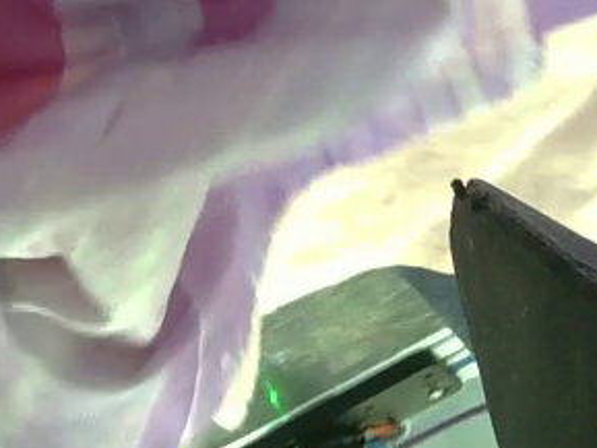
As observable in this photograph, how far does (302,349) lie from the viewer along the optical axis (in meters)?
0.42

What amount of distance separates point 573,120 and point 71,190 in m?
0.20

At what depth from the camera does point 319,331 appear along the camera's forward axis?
41.0 centimetres

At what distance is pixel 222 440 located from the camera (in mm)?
486

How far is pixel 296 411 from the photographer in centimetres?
49.2

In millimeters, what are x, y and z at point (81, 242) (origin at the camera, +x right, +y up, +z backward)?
(-36, -3, -131)

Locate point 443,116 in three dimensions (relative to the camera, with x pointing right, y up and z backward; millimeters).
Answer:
(39, 30, -224)

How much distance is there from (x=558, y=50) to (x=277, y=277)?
0.12 meters

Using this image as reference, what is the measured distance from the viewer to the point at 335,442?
49.5cm

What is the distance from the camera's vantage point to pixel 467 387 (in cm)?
53.9

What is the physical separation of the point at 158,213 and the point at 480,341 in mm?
58

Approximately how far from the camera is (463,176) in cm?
28.5

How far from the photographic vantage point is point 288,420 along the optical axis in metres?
0.51

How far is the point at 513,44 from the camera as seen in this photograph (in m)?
0.22

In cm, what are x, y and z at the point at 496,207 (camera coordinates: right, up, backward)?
(3.1, 0.3, -13.3)

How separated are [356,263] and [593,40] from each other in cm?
10.8
